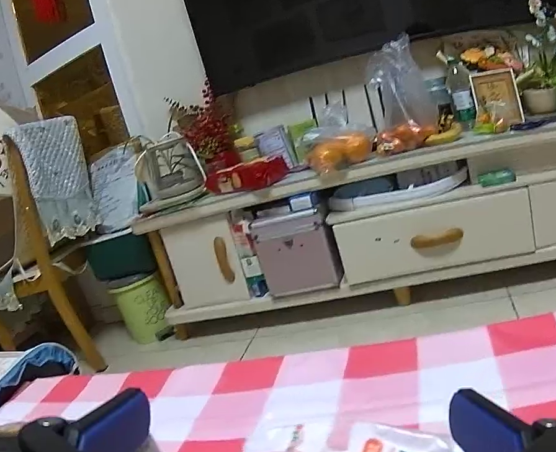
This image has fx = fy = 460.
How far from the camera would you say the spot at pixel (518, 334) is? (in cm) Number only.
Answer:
27
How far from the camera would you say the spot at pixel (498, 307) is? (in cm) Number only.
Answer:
103
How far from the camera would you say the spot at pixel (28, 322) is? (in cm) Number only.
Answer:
161
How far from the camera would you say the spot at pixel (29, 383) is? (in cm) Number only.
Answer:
45
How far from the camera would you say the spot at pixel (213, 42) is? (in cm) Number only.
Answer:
135
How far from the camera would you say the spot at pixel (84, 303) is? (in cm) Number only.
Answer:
172
